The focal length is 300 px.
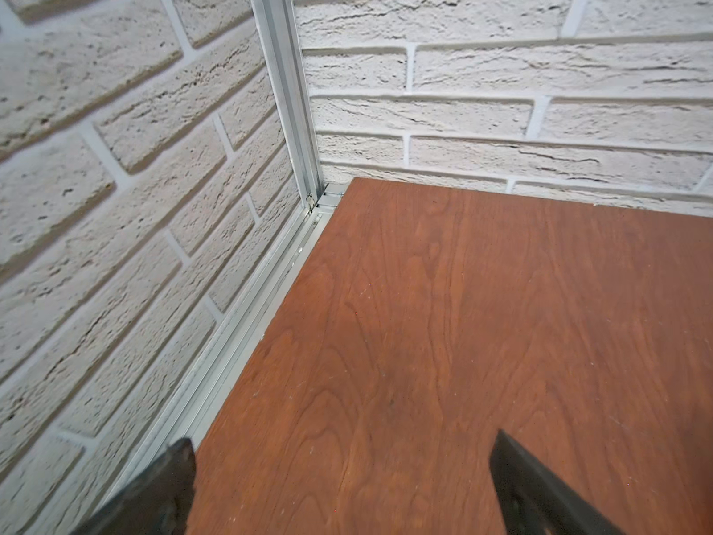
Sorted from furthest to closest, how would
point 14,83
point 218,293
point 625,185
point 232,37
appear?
point 625,185, point 218,293, point 232,37, point 14,83

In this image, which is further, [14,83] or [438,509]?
[438,509]

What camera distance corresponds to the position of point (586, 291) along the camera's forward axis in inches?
11.89

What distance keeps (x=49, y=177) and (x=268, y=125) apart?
0.227 m

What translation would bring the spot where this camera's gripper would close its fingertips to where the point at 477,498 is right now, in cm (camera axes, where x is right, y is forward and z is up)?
(8.8, 11.4, -9.6)

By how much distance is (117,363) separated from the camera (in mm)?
240

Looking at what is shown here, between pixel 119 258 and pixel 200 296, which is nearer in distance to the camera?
pixel 119 258

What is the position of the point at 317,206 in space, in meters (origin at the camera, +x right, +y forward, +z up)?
(-0.062, 0.474, 0.090)

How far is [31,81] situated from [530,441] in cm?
38.3

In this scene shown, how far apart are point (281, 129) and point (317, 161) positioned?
0.325ft

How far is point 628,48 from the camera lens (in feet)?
0.940

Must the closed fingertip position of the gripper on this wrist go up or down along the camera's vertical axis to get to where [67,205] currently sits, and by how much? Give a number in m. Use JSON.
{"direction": "up", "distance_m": 0.090}

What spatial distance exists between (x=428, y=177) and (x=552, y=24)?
0.616 feet

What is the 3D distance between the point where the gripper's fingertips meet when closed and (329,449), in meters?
0.163

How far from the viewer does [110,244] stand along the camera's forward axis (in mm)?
216

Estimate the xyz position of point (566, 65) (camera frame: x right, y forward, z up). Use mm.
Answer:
(206, 307, 186)

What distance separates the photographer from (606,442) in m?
0.223

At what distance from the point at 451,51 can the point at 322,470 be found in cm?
39.4

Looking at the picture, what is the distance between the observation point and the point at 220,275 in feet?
1.101

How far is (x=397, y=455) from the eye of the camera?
22.7 cm

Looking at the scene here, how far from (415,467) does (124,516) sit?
0.672 feet

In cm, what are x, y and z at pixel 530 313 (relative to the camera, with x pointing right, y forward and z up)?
(16.5, 29.2, -4.1)

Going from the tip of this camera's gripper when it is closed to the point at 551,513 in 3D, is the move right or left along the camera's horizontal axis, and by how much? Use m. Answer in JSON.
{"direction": "right", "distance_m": 0.047}

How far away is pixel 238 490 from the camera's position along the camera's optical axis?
0.221 metres

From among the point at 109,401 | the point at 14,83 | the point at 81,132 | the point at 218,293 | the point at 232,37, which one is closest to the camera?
the point at 14,83

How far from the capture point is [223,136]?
0.297 meters

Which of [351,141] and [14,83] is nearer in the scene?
[14,83]
